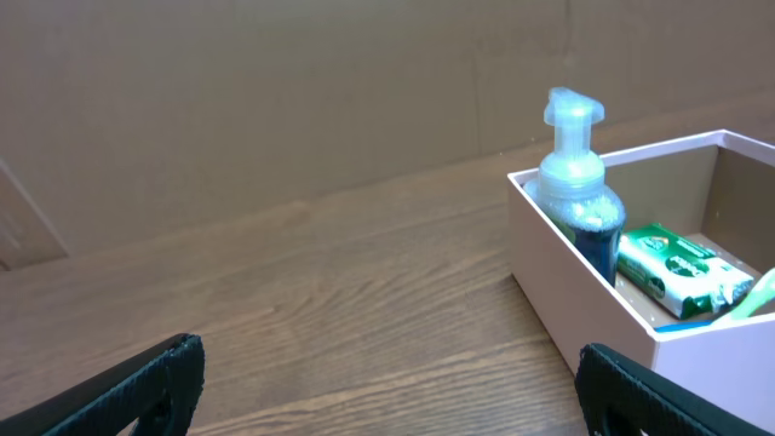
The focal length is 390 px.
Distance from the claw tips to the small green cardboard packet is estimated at 29.8 cm.
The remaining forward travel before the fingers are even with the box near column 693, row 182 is 24.8 cm.
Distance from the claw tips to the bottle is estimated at 21.3 cm.
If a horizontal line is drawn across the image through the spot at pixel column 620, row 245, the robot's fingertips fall below it.
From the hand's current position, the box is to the right.
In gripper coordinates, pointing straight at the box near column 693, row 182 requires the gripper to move down.
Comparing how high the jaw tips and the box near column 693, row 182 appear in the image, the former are lower.
